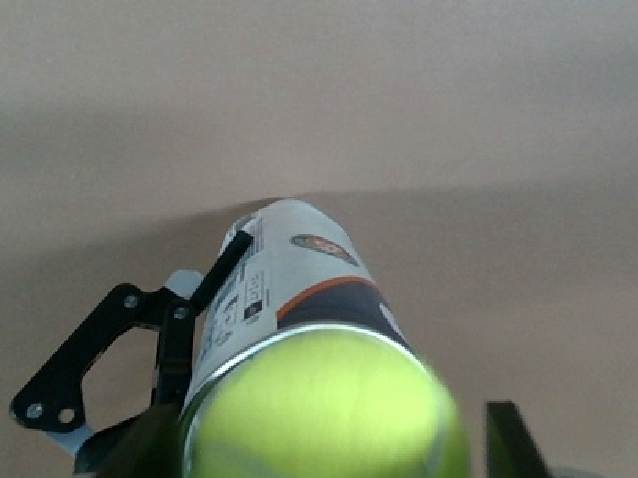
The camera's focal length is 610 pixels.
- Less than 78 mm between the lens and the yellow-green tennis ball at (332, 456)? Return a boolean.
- False
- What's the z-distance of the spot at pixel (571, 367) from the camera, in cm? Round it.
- Looks like 41 cm.
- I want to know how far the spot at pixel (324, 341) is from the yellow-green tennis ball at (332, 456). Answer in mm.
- They're about 28 mm apart.
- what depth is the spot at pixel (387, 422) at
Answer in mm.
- 154 mm, roughly.
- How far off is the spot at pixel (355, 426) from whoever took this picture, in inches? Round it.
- The camera is 6 in from the spot at pixel (355, 426).
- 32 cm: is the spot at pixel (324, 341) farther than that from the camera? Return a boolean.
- False
